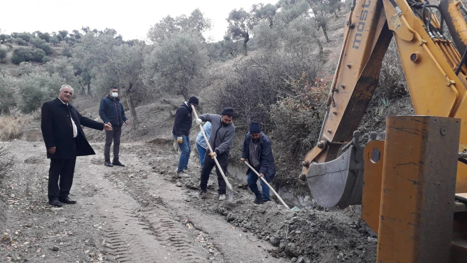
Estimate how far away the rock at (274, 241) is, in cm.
461.7
